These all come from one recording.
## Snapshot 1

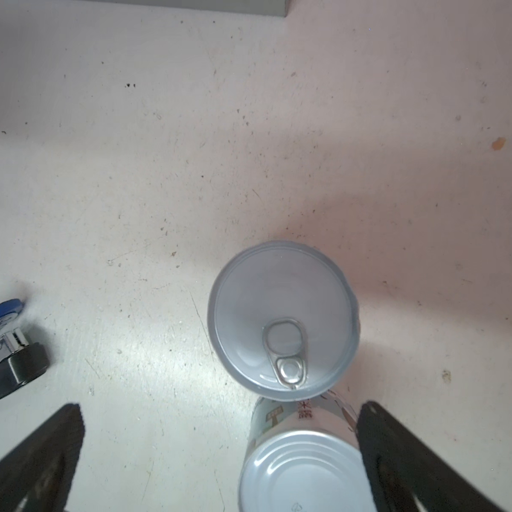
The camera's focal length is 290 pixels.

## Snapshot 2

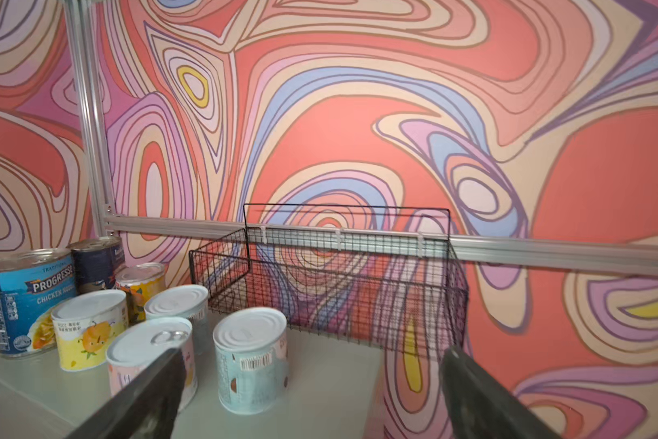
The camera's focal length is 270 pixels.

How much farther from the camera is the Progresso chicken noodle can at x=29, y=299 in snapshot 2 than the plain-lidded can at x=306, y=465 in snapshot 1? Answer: 20.5 centimeters
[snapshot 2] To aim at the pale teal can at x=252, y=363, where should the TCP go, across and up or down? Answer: left 5.3 centimeters, down 15.1 centimeters
